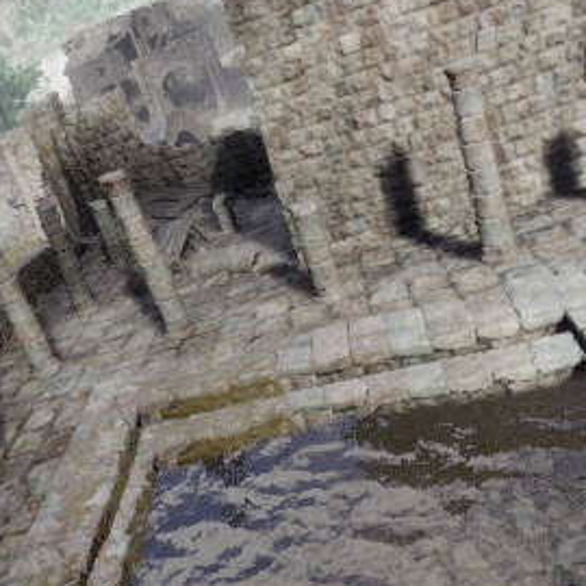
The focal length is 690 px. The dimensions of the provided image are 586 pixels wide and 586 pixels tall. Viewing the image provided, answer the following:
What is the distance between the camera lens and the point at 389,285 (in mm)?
15046

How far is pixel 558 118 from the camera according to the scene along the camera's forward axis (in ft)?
53.6

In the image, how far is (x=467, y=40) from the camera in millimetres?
15708

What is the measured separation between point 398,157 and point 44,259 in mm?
12442

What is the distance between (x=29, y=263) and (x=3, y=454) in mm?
9985

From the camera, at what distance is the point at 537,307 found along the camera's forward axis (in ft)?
38.8

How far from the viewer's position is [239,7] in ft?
49.2

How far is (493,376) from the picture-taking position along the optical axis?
1146 cm

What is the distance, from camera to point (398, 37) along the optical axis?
15667mm

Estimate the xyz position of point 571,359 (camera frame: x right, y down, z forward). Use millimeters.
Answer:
(4203, 1038, 11329)

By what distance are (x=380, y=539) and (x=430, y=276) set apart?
711cm

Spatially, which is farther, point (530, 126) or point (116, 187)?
point (530, 126)

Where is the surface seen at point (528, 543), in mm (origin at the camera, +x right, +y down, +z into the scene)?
(2623, 2867, 8231)

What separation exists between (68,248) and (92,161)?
903cm

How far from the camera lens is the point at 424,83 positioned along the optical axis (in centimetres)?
1605

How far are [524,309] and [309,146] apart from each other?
665 cm

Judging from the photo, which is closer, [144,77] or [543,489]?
[543,489]

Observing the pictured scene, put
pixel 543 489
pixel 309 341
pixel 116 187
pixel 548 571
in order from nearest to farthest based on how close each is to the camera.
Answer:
1. pixel 548 571
2. pixel 543 489
3. pixel 309 341
4. pixel 116 187

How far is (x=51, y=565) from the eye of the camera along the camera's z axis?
9367 mm

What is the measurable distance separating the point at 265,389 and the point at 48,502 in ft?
13.7

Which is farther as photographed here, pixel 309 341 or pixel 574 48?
pixel 574 48

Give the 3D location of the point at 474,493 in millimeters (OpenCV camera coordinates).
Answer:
(2260, 2585, 9195)

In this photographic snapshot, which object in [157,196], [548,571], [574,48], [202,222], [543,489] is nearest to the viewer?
[548,571]
